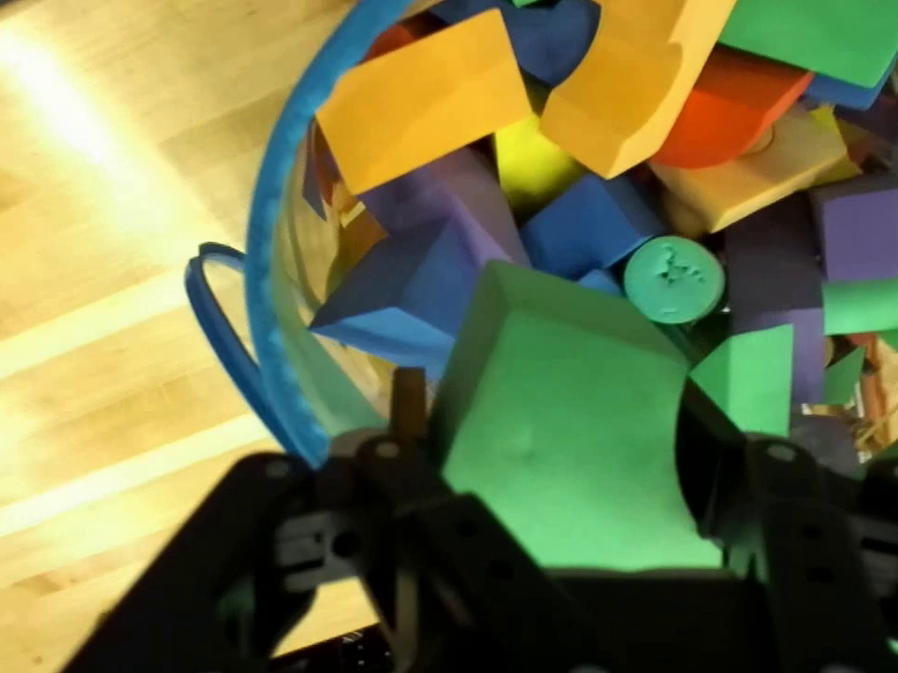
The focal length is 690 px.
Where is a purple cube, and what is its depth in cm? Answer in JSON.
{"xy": [871, 229], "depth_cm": 27.7}
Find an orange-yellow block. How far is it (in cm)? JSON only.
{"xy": [422, 112], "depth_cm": 23.0}
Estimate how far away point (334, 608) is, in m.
0.621
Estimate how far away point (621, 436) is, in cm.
13.7
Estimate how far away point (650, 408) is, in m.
0.136
